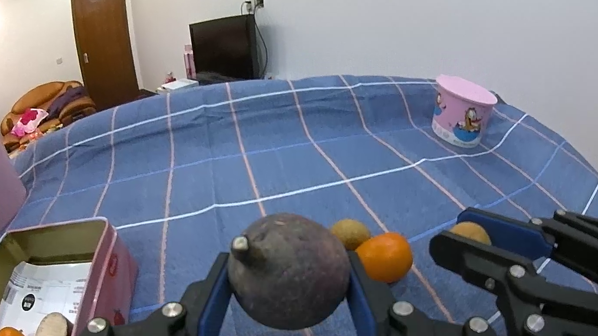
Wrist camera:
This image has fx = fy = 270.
Operator: Would tapping the pink tin seen at (464, 105) from the right move it closer to the middle of the image?
Robot: yes
Operator: If the pink tin seen at (464, 105) swapped spots with whatever lies at the centre of the frame, would the pink tin seen at (464, 105) head left or right?
Robot: left
